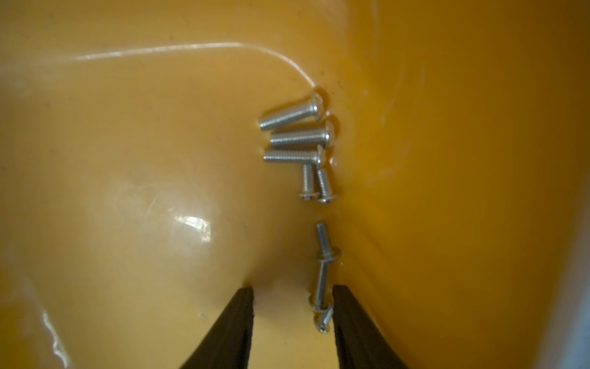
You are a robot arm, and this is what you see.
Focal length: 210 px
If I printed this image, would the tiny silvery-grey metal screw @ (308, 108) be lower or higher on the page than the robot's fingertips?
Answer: The tiny silvery-grey metal screw @ (308, 108) is higher in the image.
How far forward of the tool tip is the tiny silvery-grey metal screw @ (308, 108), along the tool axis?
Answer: About 0.016 meters.
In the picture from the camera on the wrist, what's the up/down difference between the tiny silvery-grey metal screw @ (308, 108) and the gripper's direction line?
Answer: Target offset 0.076 meters up.
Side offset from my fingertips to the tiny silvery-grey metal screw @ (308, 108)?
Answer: 0.005 meters right, roughly.
